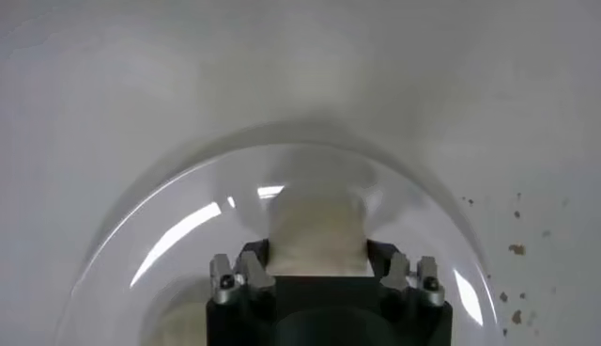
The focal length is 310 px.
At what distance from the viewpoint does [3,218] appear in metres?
0.223

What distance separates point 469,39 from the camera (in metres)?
0.258

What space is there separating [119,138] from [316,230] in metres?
0.166

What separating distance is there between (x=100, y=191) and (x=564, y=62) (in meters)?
0.398

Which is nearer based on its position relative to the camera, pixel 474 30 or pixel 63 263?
pixel 63 263

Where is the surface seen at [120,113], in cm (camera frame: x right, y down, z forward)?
(-14.1, -4.7, 23.5)

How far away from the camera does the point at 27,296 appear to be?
0.222 metres

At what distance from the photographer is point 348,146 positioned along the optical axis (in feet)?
0.822

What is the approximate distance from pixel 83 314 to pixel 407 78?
29.5 cm

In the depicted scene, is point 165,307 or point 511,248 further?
point 511,248

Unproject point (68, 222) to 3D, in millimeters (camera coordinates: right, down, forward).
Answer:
(-176, 36, 227)

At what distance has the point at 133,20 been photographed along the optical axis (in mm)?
240

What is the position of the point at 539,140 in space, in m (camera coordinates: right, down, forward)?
(0.202, -0.029, 0.262)

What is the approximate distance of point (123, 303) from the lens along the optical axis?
0.215m

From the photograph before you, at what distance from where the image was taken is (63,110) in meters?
0.231

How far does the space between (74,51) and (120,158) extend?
3.55 inches

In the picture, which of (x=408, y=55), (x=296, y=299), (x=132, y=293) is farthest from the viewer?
(x=408, y=55)

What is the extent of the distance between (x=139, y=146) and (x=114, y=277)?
0.315ft

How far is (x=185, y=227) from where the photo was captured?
0.732 ft

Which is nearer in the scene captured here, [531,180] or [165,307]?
[165,307]

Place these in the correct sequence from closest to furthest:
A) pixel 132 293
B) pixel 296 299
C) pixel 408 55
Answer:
pixel 296 299, pixel 132 293, pixel 408 55

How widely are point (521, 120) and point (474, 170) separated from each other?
0.059 meters

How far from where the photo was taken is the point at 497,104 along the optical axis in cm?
26.0
